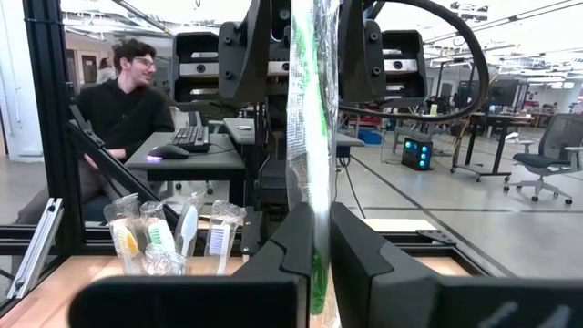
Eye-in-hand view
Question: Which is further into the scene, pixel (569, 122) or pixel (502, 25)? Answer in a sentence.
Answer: Of pixel (569, 122) and pixel (502, 25), the more remote from the camera is pixel (502, 25).

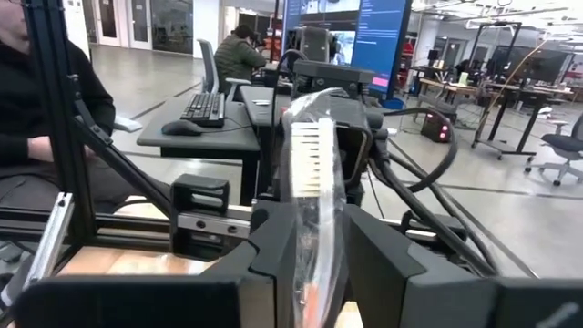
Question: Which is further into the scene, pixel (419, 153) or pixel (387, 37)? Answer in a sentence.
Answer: Of pixel (419, 153) and pixel (387, 37), the more remote from the camera is pixel (419, 153).

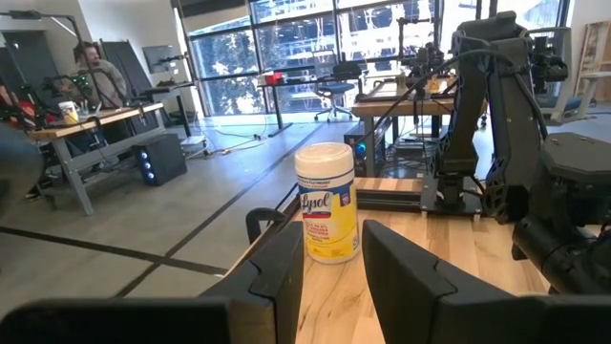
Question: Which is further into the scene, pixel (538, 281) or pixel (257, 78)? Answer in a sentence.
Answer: Of pixel (538, 281) and pixel (257, 78), the more remote from the camera is pixel (257, 78).

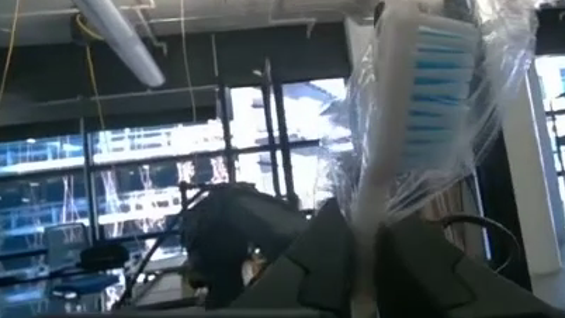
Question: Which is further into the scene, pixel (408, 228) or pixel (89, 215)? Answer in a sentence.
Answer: Of pixel (408, 228) and pixel (89, 215), the more remote from the camera is pixel (89, 215).

